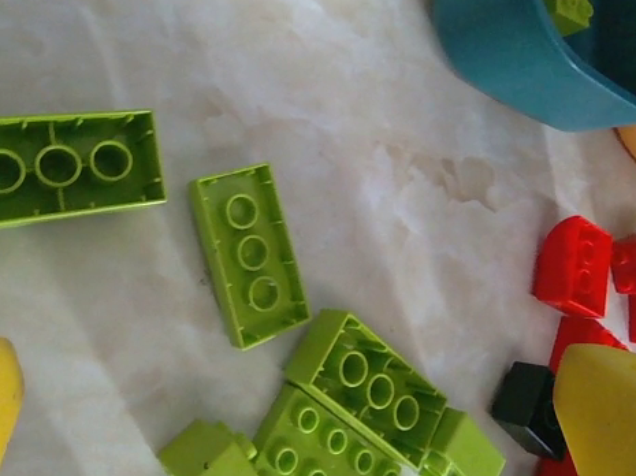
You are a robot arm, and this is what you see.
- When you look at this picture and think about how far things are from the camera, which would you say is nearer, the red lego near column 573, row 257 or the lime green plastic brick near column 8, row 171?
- The lime green plastic brick sits closer.
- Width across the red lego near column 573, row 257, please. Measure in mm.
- That'd be about 39 mm.
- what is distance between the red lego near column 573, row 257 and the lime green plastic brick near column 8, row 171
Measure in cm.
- Around 26.7 cm, point to point.
